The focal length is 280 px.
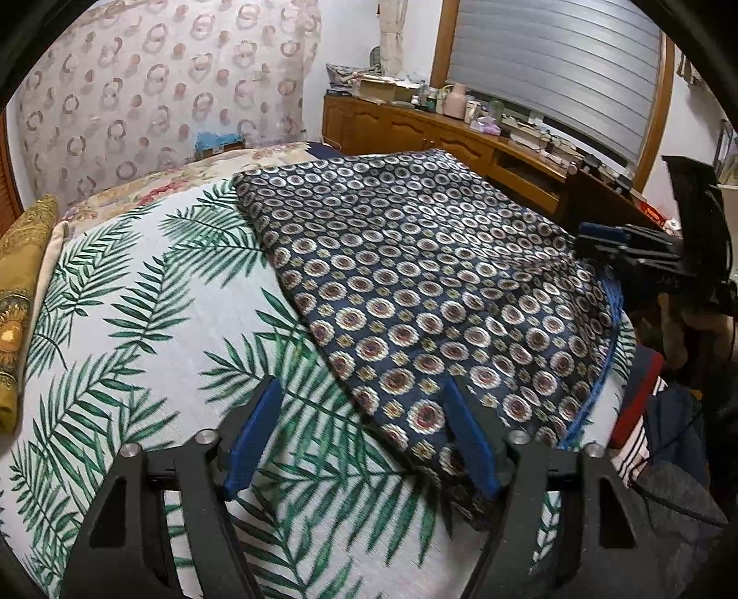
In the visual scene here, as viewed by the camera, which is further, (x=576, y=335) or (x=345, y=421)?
(x=576, y=335)

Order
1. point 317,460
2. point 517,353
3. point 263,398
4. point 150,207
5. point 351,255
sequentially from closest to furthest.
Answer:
point 263,398 → point 317,460 → point 517,353 → point 351,255 → point 150,207

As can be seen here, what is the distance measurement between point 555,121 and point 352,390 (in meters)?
1.812

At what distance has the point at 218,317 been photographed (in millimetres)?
168

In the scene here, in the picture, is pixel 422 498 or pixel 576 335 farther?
pixel 576 335

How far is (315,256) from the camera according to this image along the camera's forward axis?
0.643ft

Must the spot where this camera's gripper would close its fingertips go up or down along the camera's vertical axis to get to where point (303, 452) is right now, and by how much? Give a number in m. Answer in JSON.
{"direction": "down", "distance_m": 0.033}

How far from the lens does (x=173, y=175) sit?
97.5 centimetres

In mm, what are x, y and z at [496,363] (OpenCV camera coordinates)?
(77, 31, 149)

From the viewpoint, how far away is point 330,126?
75.66 inches

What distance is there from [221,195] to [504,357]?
0.322 meters

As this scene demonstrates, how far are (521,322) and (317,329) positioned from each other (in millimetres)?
133

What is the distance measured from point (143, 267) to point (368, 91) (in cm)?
191.1

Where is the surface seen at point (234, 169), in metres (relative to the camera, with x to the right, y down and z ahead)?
(-0.545, -0.600, 1.023)

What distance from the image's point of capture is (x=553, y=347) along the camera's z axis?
0.154 m

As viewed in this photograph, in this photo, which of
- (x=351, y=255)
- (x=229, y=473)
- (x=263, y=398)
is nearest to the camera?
(x=229, y=473)

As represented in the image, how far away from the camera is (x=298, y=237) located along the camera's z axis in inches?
8.07

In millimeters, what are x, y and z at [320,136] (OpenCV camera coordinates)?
(-345, -1452, 2041)

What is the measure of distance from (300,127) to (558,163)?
181.4 centimetres

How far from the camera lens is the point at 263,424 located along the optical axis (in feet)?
0.297

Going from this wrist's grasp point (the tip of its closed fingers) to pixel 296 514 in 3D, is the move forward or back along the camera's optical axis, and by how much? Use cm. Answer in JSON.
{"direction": "back", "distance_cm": 3.0}

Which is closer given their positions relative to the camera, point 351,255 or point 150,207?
point 351,255

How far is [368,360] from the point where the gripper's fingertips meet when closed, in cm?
1.9

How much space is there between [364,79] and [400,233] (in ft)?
6.163

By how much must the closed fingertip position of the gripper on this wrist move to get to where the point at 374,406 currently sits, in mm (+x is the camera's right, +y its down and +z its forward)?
(6, 11, 1)

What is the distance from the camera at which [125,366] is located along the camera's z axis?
13.0cm

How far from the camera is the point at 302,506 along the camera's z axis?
10.3 cm
